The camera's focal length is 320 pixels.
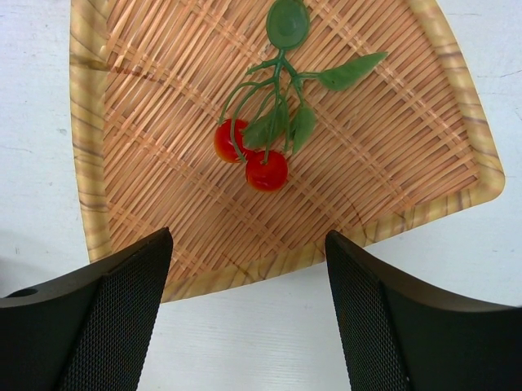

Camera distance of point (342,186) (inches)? 7.5 in
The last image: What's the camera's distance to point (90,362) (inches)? 3.1 in
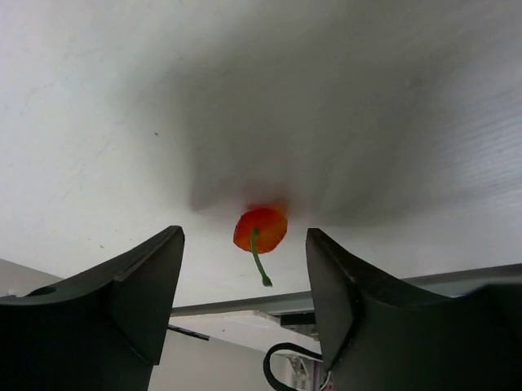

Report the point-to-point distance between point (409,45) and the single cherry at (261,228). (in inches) 3.5 in
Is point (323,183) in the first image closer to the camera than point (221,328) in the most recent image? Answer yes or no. yes
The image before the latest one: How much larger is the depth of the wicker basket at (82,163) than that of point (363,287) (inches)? 2.9 in
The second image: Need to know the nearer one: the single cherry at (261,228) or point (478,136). point (478,136)
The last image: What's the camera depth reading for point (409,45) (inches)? 2.9 in
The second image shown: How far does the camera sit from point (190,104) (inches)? 3.9 in
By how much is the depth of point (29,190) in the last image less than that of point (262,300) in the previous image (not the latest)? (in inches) 3.5 in
